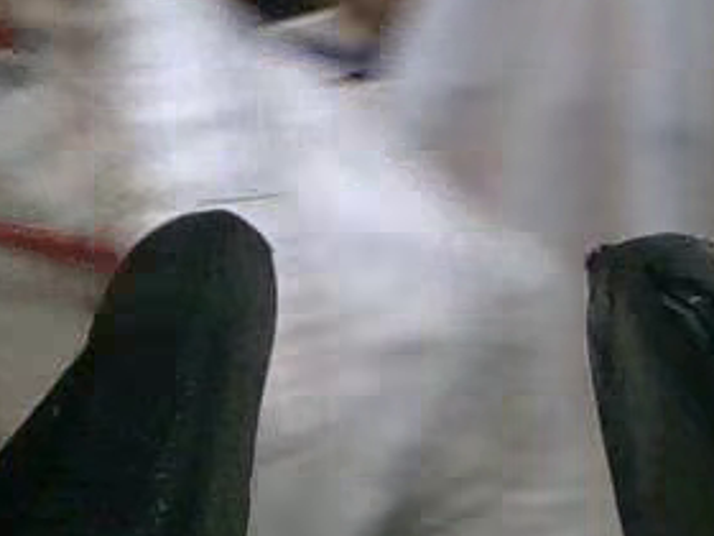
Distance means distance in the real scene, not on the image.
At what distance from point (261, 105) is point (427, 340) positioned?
0.066 metres

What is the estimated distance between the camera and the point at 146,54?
20.0 cm

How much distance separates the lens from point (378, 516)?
0.274m

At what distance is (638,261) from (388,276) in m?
0.133

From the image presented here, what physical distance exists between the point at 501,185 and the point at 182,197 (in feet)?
0.299

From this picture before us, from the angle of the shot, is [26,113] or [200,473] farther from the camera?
[26,113]

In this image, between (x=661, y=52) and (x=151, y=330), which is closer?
(x=151, y=330)

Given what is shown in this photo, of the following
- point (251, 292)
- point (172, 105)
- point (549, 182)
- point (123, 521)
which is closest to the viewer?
point (123, 521)

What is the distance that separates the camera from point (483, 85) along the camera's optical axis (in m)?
0.254

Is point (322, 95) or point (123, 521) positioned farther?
point (322, 95)

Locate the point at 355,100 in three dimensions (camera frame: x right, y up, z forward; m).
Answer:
(0.000, 0.038, 0.234)

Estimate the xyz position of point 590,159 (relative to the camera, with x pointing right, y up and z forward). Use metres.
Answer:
(0.057, 0.026, 0.251)

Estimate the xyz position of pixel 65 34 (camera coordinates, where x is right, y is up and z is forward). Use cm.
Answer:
(-6.0, 4.8, 20.8)

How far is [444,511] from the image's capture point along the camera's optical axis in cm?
28.9

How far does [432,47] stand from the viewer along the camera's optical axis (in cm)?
25.4

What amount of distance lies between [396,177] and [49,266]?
0.107 m

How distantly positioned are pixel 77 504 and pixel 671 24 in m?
0.200

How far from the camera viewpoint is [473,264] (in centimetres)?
23.6

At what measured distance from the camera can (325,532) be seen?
25.4 centimetres

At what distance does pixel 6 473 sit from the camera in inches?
2.65

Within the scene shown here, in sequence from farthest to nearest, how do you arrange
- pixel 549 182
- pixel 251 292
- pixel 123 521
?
pixel 549 182 → pixel 251 292 → pixel 123 521

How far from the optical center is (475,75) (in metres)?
0.254

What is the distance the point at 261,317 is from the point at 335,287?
0.128 meters
